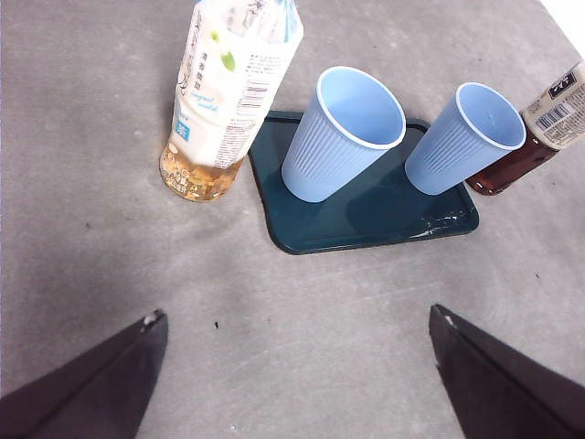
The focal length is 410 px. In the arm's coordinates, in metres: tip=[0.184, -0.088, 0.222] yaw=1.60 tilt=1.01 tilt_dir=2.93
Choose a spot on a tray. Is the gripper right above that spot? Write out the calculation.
Tray: at (378, 209)
Going straight down, the gripper lands at: (193, 427)
Error right in the image ≈ 0.160 m
Error up in the image ≈ 0.212 m
Image right, in the arm's axes = (cos(yaw), sin(yaw)) = (cos(1.60), sin(1.60)) = (-0.029, 1.000)
Image up, in the arm's axes = (-sin(yaw), cos(yaw)) = (-1.000, -0.029)
Move = error right * image right + error up * image up = 0.160 * (-0.029, 1.000) + 0.212 * (-1.000, -0.029) = (-0.217, 0.154) m
New position = tip + move = (0.184, -0.088) + (-0.217, 0.154) = (-0.033, 0.066) m
Distance to move = sqrt((-0.217)^2 + 0.154^2) = 0.266 m
Lined up (within 0.02 m)? 0.266 >= 0.02, so no
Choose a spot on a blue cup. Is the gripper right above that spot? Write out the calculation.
Blue cup: at (448, 155)
Going straight down, the gripper lands at: (193, 427)
Error right in the image ≈ 0.208 m
Error up in the image ≈ 0.251 m
Image right, in the arm's axes = (cos(yaw), sin(yaw)) = (cos(1.60), sin(1.60)) = (-0.029, 1.000)
Image up, in the arm's axes = (-sin(yaw), cos(yaw)) = (-1.000, -0.029)
Move = error right * image right + error up * image up = 0.208 * (-0.029, 1.000) + 0.251 * (-1.000, -0.029) = (-0.257, 0.201) m
New position = tip + move = (0.184, -0.088) + (-0.257, 0.201) = (-0.073, 0.113) m
Distance to move = sqrt((-0.257)^2 + 0.201^2) = 0.326 m
Lined up (within 0.02 m)? 0.326 >= 0.02, so no
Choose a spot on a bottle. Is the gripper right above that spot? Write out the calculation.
Bottle: at (553, 119)
Going straight down, the gripper lands at: (193, 427)
Error right in the image ≈ 0.301 m
Error up in the image ≈ 0.280 m
Image right, in the arm's axes = (cos(yaw), sin(yaw)) = (cos(1.60), sin(1.60)) = (-0.029, 1.000)
Image up, in the arm's axes = (-sin(yaw), cos(yaw)) = (-1.000, -0.029)
Move = error right * image right + error up * image up = 0.301 * (-0.029, 1.000) + 0.280 * (-1.000, -0.029) = (-0.289, 0.293) m
New position = tip + move = (0.184, -0.088) + (-0.289, 0.293) = (-0.105, 0.205) m
Distance to move = sqrt((-0.289)^2 + 0.293^2) = 0.412 m
Lined up (within 0.02 m)? 0.412 >= 0.02, so no
